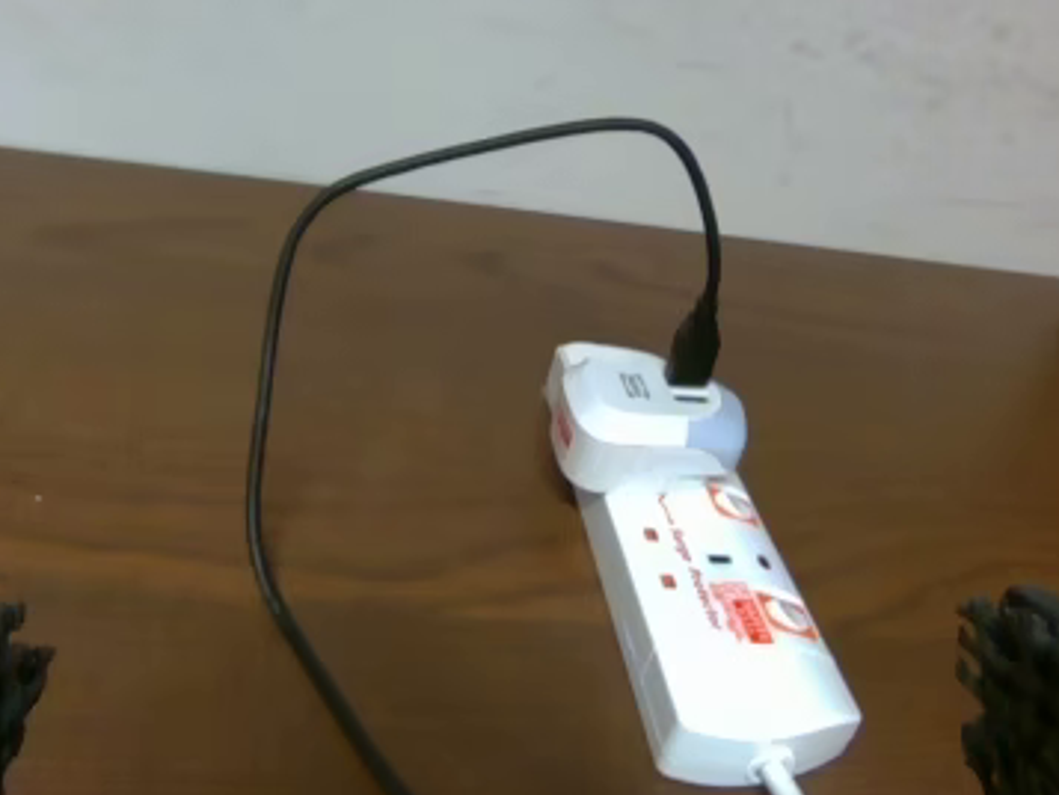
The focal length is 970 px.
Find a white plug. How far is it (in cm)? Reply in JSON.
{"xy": [746, 707], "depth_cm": 26.8}
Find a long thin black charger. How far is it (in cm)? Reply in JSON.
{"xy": [695, 345], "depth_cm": 35.3}
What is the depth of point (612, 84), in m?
0.587
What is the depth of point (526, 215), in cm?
61.4
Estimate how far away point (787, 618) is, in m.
0.293
